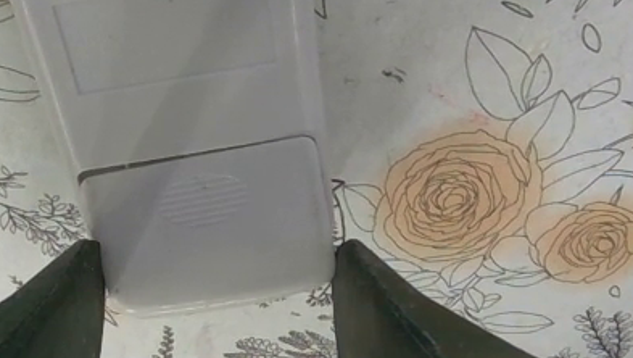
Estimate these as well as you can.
The distance between the lens and the surface at [376, 303] is 0.11 m.
The estimated depth of the surface at [202, 121] from the camera is 0.13 m.
The surface at [372, 289] is at a depth of 0.11 m.
From the lens, the surface at [250, 239] is about 0.14 m away.
The vector from the surface at [376, 303] to the surface at [202, 121] has a length of 0.05 m.
A straight line from the surface at [609, 15] to the surface at [372, 289] would be 0.09 m long.
Of the surface at [609, 15] and the surface at [522, 215], the one sitting further away is the surface at [522, 215].
In camera coordinates, the surface at [371, 276] has a depth of 0.12 m.
